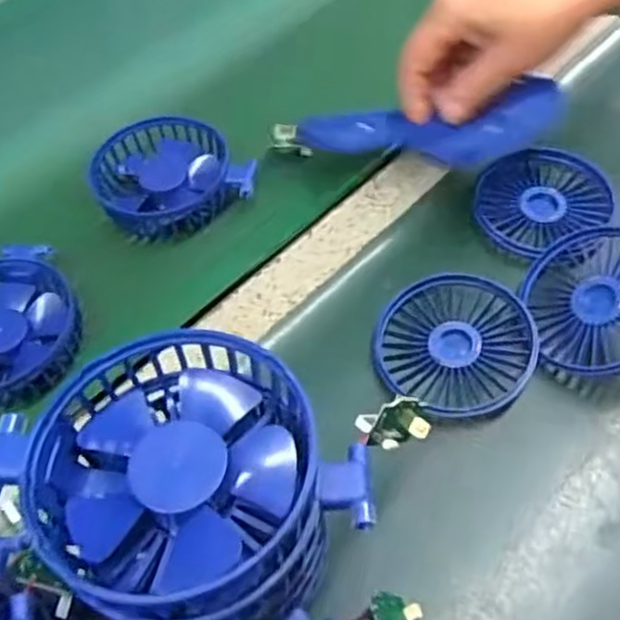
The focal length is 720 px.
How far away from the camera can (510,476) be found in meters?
0.372

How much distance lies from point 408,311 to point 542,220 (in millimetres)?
109

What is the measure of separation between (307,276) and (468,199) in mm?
119

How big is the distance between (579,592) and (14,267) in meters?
0.359

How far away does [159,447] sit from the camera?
23.8 cm

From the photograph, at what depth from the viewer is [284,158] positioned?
494 mm

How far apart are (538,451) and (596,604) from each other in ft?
0.254

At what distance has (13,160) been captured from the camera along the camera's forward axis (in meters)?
0.540

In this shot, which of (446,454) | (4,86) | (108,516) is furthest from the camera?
(4,86)

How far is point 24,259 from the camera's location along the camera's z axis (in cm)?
44.0

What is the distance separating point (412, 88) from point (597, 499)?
264 millimetres

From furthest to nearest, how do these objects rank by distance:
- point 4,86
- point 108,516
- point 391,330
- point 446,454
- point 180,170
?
point 4,86, point 180,170, point 391,330, point 446,454, point 108,516

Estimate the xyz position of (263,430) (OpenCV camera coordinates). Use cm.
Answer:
(-1.5, 4.1, 24.4)

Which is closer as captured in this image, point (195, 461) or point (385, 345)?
point (195, 461)

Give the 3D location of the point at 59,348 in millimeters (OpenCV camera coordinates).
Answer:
(-138, 22, 407)

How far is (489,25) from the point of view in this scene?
0.408 meters

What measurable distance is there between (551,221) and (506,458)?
157mm

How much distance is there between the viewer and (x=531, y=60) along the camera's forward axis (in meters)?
0.410

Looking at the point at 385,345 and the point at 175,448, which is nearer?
the point at 175,448

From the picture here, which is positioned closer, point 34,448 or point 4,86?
point 34,448

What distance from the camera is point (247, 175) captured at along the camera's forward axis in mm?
465

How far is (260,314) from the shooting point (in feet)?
1.407

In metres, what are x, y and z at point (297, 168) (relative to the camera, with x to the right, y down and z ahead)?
(-0.008, -0.096, 0.490)
